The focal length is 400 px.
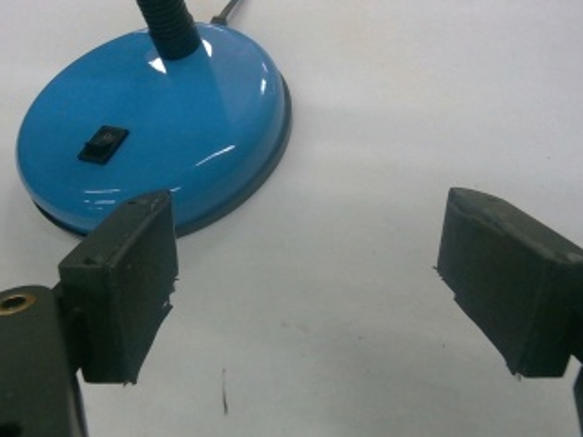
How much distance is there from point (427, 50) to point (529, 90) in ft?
0.190

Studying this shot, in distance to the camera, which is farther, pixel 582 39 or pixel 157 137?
pixel 582 39

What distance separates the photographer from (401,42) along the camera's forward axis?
231 millimetres

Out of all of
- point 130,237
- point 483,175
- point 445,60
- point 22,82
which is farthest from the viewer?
point 22,82

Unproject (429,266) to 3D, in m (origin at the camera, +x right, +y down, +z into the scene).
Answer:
(0.053, 0.019, 0.154)

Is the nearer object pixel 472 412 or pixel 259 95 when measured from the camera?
pixel 472 412

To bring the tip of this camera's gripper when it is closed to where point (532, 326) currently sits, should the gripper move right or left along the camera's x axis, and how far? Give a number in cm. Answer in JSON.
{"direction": "right", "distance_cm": 3.9}

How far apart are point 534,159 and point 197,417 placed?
0.568 feet

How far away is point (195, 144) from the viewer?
173mm

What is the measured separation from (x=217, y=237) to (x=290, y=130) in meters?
0.068

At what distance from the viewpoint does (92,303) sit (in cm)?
6.8

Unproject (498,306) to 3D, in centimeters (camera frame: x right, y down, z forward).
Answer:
(4.3, 1.8, 8.3)

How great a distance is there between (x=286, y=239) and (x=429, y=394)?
0.078 meters

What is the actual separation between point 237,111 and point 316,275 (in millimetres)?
83

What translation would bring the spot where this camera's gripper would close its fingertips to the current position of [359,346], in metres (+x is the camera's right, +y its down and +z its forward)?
(0.019, 0.039, 0.028)

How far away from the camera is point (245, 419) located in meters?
0.132

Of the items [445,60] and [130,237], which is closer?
[130,237]

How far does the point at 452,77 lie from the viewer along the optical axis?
0.211m

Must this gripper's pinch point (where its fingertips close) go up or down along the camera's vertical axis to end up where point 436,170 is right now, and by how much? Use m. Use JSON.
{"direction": "up", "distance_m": 0.028}

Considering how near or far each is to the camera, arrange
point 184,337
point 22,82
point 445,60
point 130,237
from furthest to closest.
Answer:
point 22,82, point 445,60, point 184,337, point 130,237

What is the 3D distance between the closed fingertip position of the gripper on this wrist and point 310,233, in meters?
0.056

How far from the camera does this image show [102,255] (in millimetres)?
70

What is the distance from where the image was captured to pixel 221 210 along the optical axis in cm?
17.6

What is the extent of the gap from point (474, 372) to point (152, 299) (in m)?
0.108

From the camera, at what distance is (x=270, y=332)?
0.484 ft

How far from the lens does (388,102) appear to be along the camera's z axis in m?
0.206

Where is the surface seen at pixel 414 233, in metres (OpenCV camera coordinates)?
(0.050, 0.006, 0.163)
